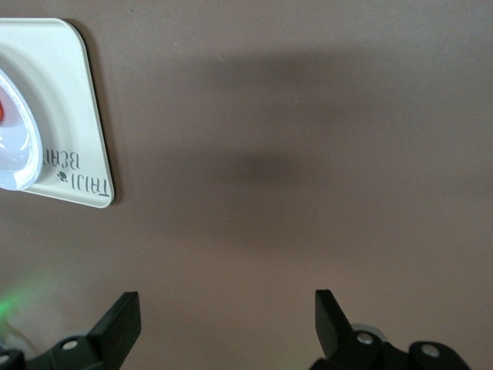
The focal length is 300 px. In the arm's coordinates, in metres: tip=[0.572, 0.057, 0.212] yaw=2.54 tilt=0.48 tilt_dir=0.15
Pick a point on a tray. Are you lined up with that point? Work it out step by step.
Tray: pixel (73, 116)
Where the gripper would land: (301, 164)
Gap right in the image ≈ -0.328 m
Gap up in the image ≈ 0.038 m
Image right, in the arm's axes = (cos(yaw), sin(yaw)) = (cos(2.54), sin(2.54)) = (-0.824, 0.566)
Image up, in the arm's axes = (-sin(yaw), cos(yaw)) = (-0.566, -0.824)
Move = gap right * image right + gap up * image up = -0.328 * (-0.824, 0.566) + 0.038 * (-0.566, -0.824) = (0.249, -0.217) m
New position = tip + move = (0.572, 0.057) + (0.249, -0.217) = (0.821, -0.160) m
Length of the move = sqrt(0.249^2 + (-0.217)^2) = 0.330 m
Lined up (within 0.02 m)? 0.330 >= 0.02, so no
